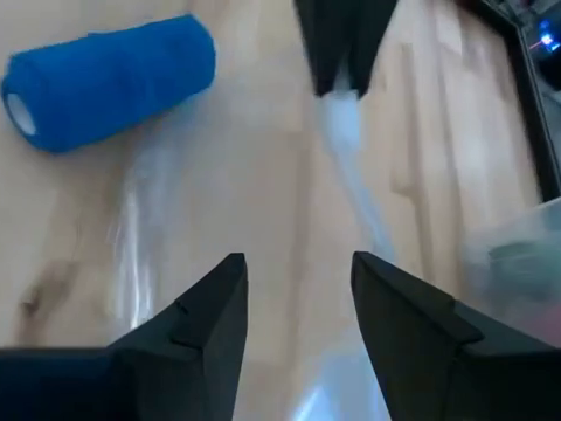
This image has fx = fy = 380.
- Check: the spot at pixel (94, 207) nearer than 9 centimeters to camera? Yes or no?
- No
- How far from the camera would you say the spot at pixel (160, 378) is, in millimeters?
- 40 millimeters
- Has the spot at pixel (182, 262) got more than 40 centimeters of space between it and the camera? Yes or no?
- No
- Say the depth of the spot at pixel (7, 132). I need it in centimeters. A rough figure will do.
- 17 centimeters
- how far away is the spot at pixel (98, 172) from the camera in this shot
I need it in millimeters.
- 191 millimeters
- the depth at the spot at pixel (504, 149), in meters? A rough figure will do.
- 0.43 meters
